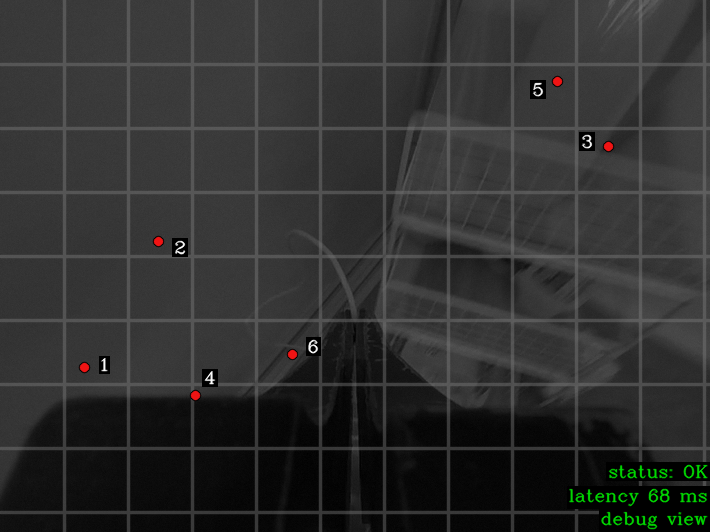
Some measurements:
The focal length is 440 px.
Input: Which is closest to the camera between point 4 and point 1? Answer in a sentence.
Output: The closer one is point 1.
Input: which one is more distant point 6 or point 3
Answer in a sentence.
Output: Point 6, it's more distant.
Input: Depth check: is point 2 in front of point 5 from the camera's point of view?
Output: nope
